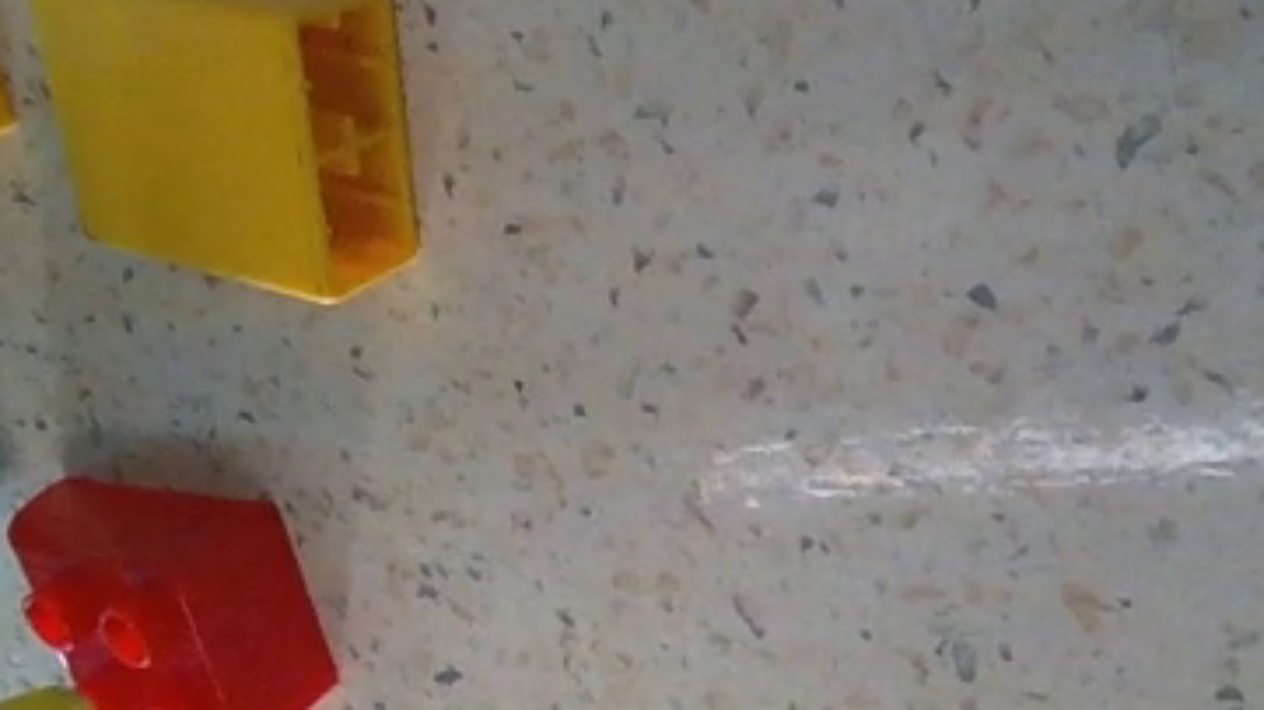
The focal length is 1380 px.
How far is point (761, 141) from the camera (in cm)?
13.4
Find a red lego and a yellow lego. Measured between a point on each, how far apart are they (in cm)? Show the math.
Red lego: pixel (169, 596), depth ≈ 18.2 cm
Yellow lego: pixel (232, 106), depth ≈ 14.1 cm
Offset across the image ≈ 6.2 cm
Depth offset = 18.2 - 14.1 = 4.1 cm
Total distance = √(offset across the image² + depth offset²) = √(6.2² + 4.1²) = 7.4 cm
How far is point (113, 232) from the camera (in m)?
0.159
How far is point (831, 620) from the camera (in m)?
0.157
